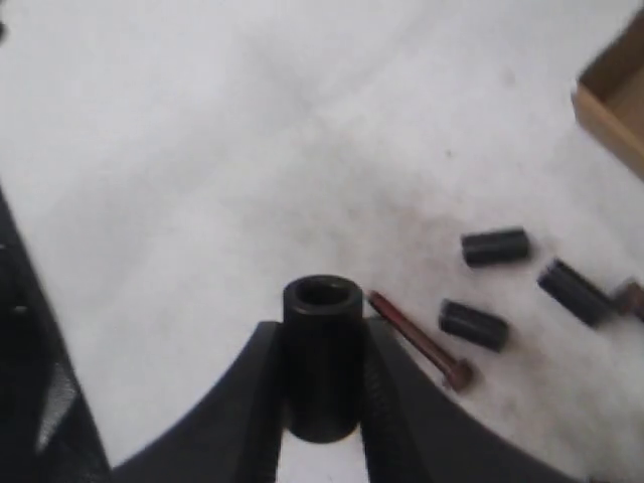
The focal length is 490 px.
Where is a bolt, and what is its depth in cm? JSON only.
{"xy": [457, 371], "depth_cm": 28.0}
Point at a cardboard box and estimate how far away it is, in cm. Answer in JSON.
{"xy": [609, 95], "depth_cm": 26.9}
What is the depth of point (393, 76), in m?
0.34
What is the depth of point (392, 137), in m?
0.33
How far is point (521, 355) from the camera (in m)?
0.28
